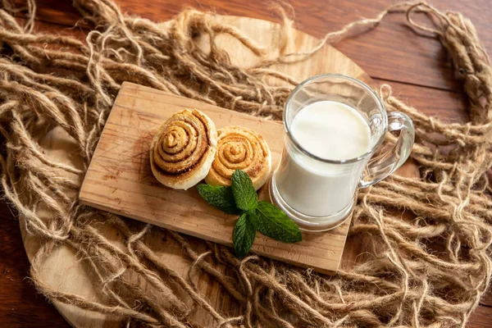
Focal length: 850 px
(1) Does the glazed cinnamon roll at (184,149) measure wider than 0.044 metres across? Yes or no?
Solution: Yes
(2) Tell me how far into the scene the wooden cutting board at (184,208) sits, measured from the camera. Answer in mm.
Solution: About 731 millimetres
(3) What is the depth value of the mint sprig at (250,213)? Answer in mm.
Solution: About 718 millimetres
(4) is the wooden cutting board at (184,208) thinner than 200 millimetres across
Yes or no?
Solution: Yes
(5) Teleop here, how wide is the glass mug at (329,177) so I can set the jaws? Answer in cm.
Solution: About 12.4 centimetres
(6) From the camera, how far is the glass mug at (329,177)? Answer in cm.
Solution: About 67.6 centimetres
